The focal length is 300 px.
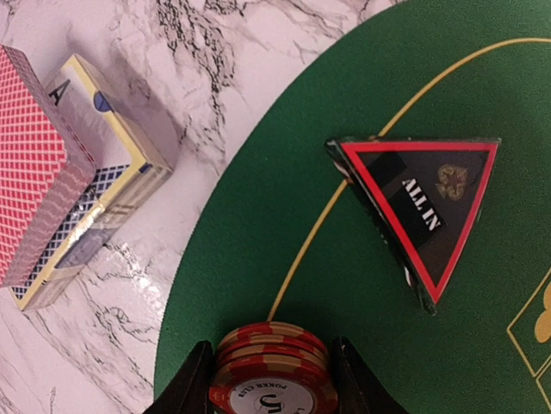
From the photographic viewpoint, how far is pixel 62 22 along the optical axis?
11.8 centimetres

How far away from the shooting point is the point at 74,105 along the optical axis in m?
0.089

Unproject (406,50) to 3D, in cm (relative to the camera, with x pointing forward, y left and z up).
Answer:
(9.9, -5.5, 6.2)

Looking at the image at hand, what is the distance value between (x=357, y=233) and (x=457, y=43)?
0.310ft

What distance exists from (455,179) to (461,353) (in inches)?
2.75

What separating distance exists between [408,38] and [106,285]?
6.32 inches

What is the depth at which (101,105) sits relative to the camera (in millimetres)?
89

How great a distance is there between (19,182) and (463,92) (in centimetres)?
16.6

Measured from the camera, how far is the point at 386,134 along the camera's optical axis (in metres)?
0.098

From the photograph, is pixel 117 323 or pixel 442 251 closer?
pixel 442 251

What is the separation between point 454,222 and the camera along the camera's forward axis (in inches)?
3.35

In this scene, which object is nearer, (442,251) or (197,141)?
(442,251)

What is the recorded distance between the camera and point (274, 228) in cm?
10.1

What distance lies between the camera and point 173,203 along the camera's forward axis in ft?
0.347

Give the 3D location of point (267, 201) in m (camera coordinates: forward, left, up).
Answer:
(0.101, 0.000, 0.001)

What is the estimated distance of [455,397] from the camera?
90 mm

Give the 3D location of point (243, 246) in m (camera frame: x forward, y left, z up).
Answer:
(0.101, 0.009, -0.014)

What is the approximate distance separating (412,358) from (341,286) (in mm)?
43

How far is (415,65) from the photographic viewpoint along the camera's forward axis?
9.9cm

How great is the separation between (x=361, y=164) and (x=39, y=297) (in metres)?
0.133
